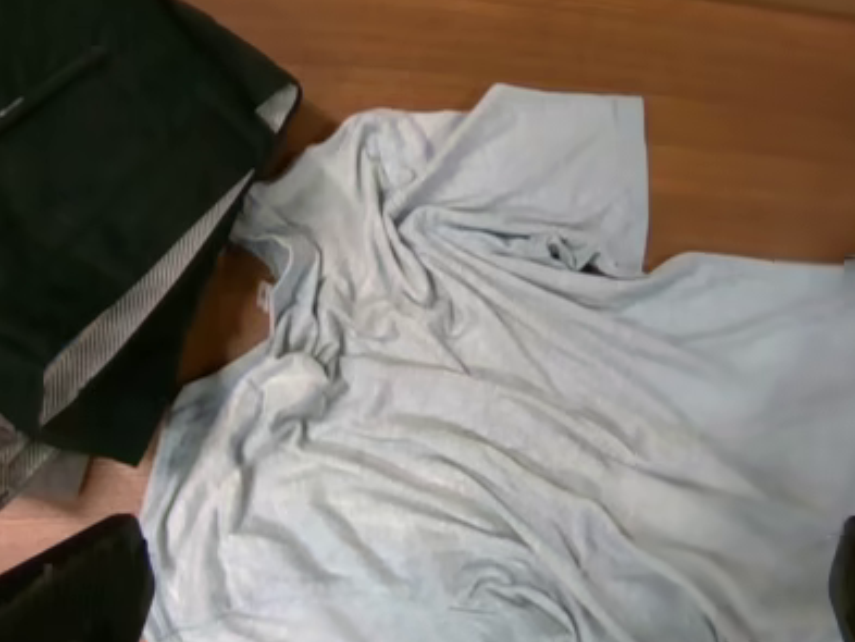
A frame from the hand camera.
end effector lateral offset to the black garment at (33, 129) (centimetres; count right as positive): -22.6
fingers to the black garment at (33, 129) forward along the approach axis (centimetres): 27.2
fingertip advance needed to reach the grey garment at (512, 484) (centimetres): 27.8
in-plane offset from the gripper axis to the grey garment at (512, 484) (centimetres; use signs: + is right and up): [1.0, -22.6]
